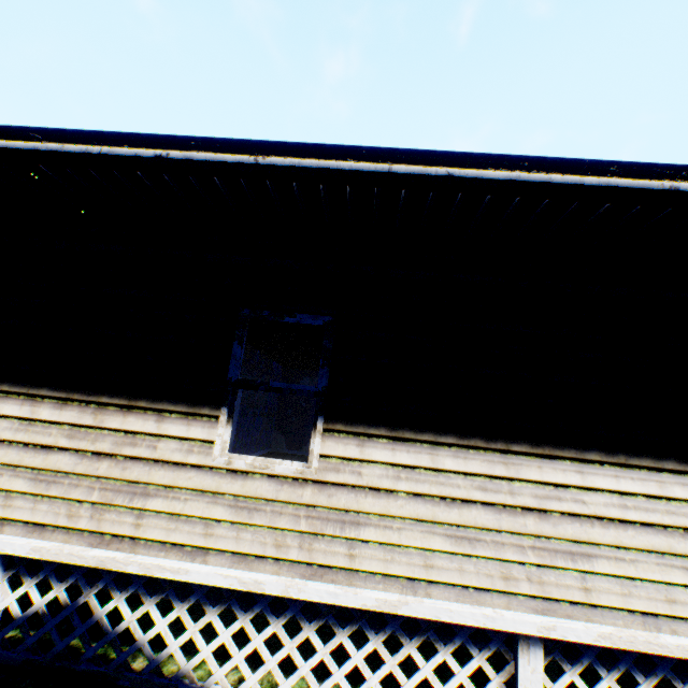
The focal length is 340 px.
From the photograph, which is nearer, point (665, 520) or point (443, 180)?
point (443, 180)

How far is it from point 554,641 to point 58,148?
5.87 m

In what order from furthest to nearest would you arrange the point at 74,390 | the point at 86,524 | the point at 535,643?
the point at 74,390, the point at 86,524, the point at 535,643

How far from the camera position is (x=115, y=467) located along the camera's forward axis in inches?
134

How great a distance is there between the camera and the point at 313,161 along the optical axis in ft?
8.59

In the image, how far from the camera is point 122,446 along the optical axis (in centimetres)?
345

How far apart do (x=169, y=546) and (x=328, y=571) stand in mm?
1511

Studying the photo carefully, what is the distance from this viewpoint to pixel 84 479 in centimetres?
340

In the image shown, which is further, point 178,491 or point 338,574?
point 178,491

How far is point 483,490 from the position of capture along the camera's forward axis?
3199 mm

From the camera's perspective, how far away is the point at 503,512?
3.15m

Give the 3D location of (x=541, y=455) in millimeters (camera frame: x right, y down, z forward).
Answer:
(1858, 1048, 3240)

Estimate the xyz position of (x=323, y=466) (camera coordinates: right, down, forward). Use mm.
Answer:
(-202, 1176, 3314)

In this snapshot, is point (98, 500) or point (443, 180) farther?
point (98, 500)

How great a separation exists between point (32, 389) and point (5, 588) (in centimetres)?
190

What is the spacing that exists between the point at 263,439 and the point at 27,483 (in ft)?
28.7

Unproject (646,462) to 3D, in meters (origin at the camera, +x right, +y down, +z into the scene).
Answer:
(2.80, 1.10, 3.18)

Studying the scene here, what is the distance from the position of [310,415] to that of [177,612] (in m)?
10.1

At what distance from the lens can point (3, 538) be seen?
3252mm

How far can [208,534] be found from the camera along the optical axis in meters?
3.23

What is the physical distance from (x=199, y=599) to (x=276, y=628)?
77cm

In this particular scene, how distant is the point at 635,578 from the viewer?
2.99 metres

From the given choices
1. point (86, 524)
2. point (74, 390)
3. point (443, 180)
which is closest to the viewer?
point (443, 180)
